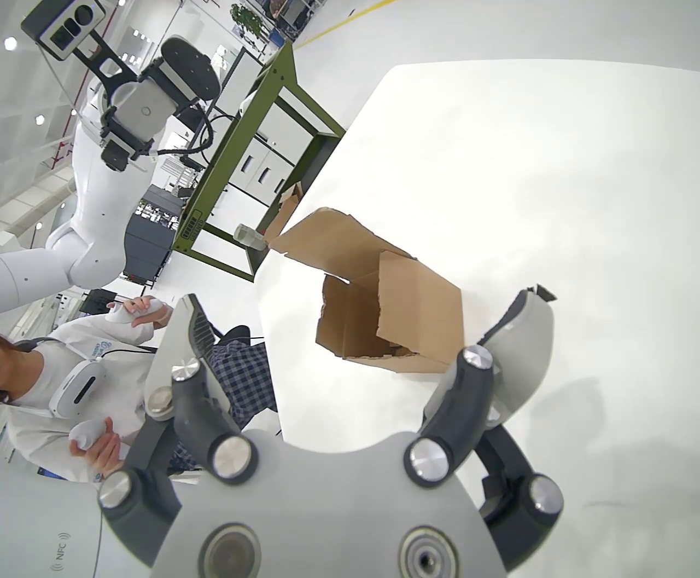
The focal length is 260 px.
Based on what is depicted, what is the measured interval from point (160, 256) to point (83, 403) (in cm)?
482.3

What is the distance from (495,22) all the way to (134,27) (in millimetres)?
6698

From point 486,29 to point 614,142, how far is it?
64.39 inches

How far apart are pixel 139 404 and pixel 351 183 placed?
808mm

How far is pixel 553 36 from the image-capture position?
941mm

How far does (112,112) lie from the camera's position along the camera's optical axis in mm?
237

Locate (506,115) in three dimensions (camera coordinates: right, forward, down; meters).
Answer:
(0.192, 0.295, -0.198)

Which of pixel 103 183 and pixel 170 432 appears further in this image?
pixel 103 183

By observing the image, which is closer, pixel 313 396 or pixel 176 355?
pixel 176 355

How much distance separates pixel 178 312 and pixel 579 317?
0.26 metres

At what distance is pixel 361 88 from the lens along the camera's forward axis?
6.401ft

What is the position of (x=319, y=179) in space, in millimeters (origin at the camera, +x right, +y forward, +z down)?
(-62, 602, -236)

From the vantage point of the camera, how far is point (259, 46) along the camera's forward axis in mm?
4414

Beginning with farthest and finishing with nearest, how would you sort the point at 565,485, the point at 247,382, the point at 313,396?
the point at 247,382
the point at 313,396
the point at 565,485

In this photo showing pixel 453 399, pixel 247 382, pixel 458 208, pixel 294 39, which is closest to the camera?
pixel 453 399

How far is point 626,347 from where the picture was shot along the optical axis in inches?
6.40

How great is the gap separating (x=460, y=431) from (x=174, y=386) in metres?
0.08

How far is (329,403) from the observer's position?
34.9 centimetres

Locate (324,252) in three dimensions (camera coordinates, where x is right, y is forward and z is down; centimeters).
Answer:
(-1.7, 21.1, -2.3)

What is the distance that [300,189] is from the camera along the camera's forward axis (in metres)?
1.07

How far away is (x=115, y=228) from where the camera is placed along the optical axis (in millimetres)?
452

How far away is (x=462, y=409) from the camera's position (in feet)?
0.22
